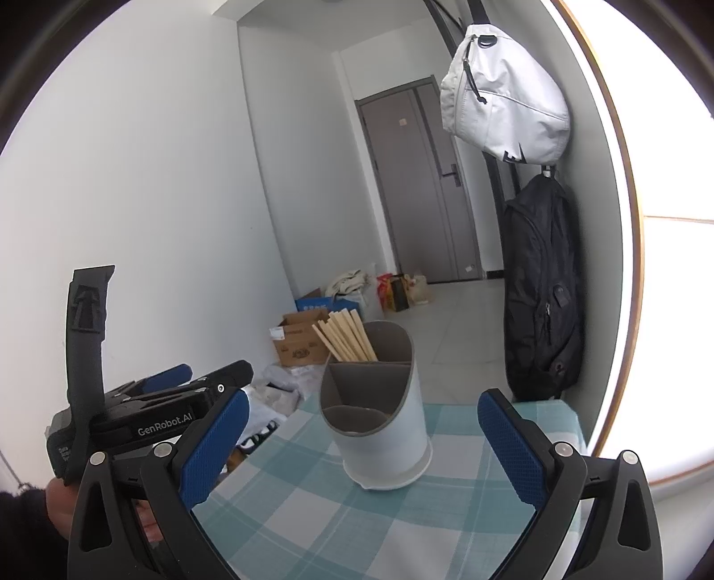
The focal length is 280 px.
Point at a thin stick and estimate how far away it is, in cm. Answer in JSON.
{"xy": [323, 335], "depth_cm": 33.0}
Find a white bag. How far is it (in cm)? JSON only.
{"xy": [512, 111], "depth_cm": 30.5}
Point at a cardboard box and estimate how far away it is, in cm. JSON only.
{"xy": [298, 347], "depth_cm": 128.7}
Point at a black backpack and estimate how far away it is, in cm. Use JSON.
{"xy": [541, 248], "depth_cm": 38.2}
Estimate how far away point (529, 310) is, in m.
0.436
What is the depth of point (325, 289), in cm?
184.1
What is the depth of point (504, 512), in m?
0.202
